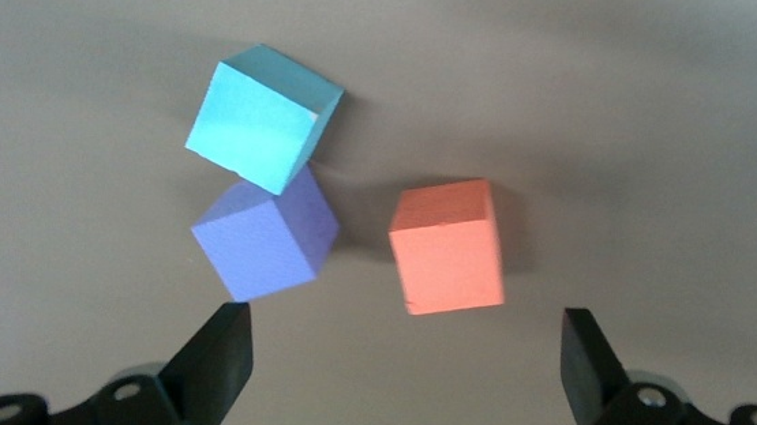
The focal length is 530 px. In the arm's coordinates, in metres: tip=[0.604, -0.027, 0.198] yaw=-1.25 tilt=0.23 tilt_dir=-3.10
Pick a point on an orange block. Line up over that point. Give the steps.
Orange block: at (443, 228)
Spot straight below the gripper: (444, 136)
Gap right in the image ~ 0.003 m
Gap up in the image ~ -0.040 m
Image right, in the arm's axes = (cos(yaw), sin(yaw)) = (cos(-1.25), sin(-1.25)) = (0.315, -0.949)
Image up, in the arm's axes = (-sin(yaw), cos(yaw)) = (0.949, 0.315)
Move = gap right * image right + gap up * image up = 0.003 * (0.315, -0.949) + (-0.040) * (0.949, 0.315) = (-0.037, -0.015) m
New position = tip + move = (0.604, -0.027) + (-0.037, -0.015) = (0.567, -0.042) m
Distance to move = sqrt((-0.037)**2 + (-0.015)**2) = 0.040 m
Lined up already (within 0.02 m)? 0.040 >= 0.02, so no
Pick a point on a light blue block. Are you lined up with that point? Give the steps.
Light blue block: at (268, 108)
Spot straight below the gripper: (444, 136)
Gap right in the image ~ -0.095 m
Gap up in the image ~ 0.035 m
Image right, in the arm's axes = (cos(yaw), sin(yaw)) = (cos(-1.25), sin(-1.25)) = (0.315, -0.949)
Image up, in the arm's axes = (-sin(yaw), cos(yaw)) = (0.949, 0.315)
Move = gap right * image right + gap up * image up = -0.095 * (0.315, -0.949) + 0.035 * (0.949, 0.315) = (0.003, 0.101) m
New position = tip + move = (0.604, -0.027) + (0.003, 0.101) = (0.607, 0.074) m
Distance to move = sqrt(0.003**2 + 0.101**2) = 0.101 m
Lined up (within 0.02 m)? 0.101 >= 0.02, so no
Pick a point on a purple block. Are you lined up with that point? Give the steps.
Purple block: at (268, 241)
Spot straight below the gripper: (444, 136)
Gap right in the image ~ -0.105 m
Gap up in the image ~ -0.049 m
Image right, in the arm's axes = (cos(yaw), sin(yaw)) = (cos(-1.25), sin(-1.25)) = (0.315, -0.949)
Image up, in the arm's axes = (-sin(yaw), cos(yaw)) = (0.949, 0.315)
Move = gap right * image right + gap up * image up = -0.105 * (0.315, -0.949) + (-0.049) * (0.949, 0.315) = (-0.080, 0.084) m
New position = tip + move = (0.604, -0.027) + (-0.080, 0.084) = (0.524, 0.057) m
Distance to move = sqrt((-0.080)**2 + 0.084**2) = 0.116 m
Lined up (within 0.02 m)? 0.116 >= 0.02, so no
